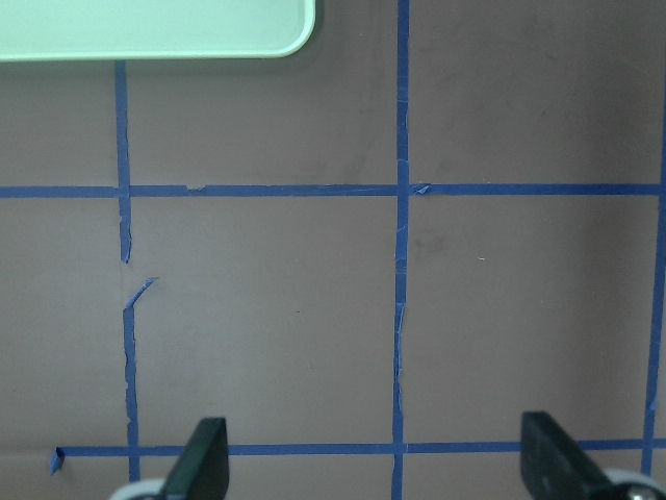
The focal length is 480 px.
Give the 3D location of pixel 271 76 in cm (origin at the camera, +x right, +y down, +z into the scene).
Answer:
(-5.4, -15.1, 41.6)

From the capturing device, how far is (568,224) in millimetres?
438

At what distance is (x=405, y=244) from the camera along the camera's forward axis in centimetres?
43.6

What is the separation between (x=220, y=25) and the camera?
0.407 m

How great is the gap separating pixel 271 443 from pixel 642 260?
38.3 cm

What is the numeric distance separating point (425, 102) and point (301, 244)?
0.165 m

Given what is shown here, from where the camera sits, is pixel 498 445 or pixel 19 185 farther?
pixel 498 445

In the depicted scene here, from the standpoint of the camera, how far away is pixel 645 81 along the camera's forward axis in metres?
0.425

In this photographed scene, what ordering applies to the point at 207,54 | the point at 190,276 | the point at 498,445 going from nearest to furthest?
the point at 207,54 → the point at 190,276 → the point at 498,445

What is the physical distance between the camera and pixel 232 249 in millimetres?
431

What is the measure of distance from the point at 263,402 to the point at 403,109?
11.52 inches

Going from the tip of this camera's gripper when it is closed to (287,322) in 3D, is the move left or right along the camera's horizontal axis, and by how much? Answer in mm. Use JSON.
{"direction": "left", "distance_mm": 55}

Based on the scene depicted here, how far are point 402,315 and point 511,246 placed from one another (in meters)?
0.117

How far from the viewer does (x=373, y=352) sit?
446mm

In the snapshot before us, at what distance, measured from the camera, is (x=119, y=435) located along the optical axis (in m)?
0.445

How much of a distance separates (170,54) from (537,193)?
1.113ft

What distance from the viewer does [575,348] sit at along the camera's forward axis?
451 millimetres

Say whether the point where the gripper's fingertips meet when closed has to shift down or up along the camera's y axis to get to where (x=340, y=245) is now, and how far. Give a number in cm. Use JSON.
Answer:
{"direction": "up", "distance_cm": 6.3}

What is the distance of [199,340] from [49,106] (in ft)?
0.783

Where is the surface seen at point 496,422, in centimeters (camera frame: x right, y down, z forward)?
(15.4, 16.2, 45.7)

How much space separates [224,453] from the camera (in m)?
0.143

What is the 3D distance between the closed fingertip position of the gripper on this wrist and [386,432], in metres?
0.317

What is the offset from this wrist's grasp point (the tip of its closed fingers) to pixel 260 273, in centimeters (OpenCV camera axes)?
(-7.8, -3.8, 27.4)

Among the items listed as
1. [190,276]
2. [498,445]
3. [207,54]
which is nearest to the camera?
[207,54]

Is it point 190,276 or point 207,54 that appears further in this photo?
point 190,276

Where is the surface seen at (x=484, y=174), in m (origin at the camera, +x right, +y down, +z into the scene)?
(0.134, -0.069, 0.431)

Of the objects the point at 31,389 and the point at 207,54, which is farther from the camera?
the point at 31,389
